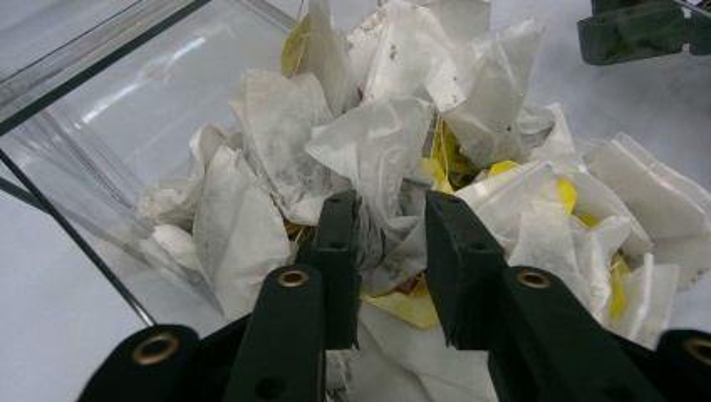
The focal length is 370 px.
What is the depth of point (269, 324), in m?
0.06
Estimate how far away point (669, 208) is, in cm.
11.5
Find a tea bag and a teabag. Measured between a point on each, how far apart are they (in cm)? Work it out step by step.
Tea bag: pixel (280, 106), depth ≈ 12.6 cm
Teabag: pixel (168, 200), depth ≈ 13.2 cm
Difference across the image ≈ 5.3 cm
Depth difference = 13.2 - 12.6 = 0.6 cm
Straight-line distance = √(difference across the image² + depth difference²) = √(5.3² + 0.6²) = 5.3 cm
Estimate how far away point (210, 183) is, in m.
0.13
